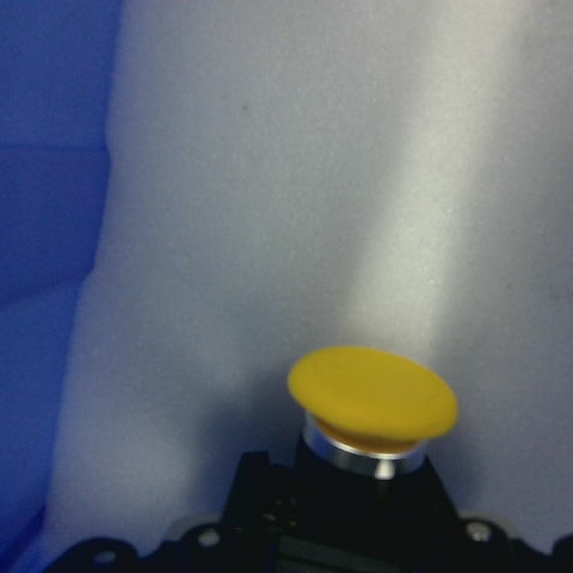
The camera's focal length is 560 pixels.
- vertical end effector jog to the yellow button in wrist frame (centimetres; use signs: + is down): -3.4
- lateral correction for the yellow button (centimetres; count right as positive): +0.8
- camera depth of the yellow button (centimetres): 13.0
